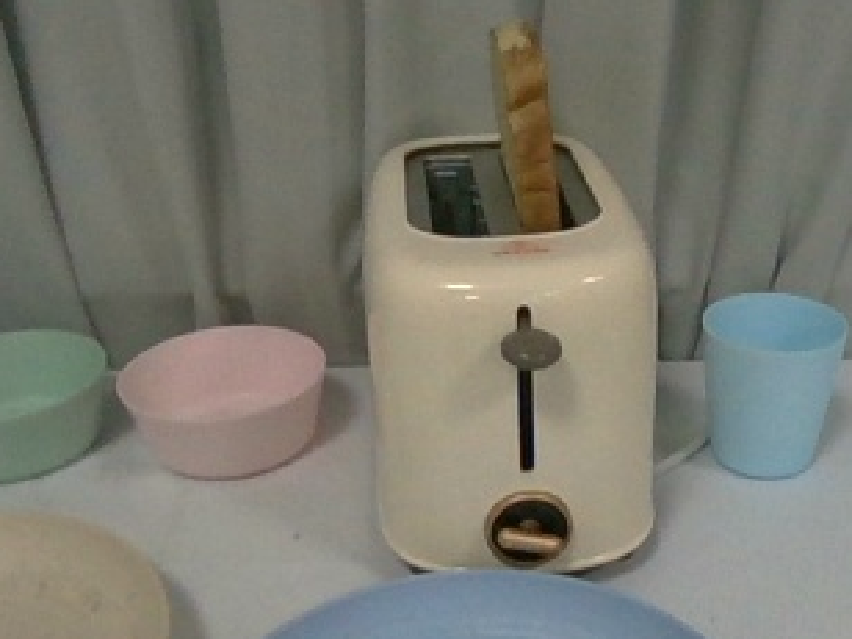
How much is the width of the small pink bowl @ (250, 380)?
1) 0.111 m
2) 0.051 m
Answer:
1
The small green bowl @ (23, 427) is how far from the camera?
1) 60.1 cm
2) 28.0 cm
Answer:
1
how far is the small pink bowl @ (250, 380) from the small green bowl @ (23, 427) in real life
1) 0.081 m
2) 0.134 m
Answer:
2
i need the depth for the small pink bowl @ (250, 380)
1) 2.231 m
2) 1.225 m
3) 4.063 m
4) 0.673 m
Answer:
4
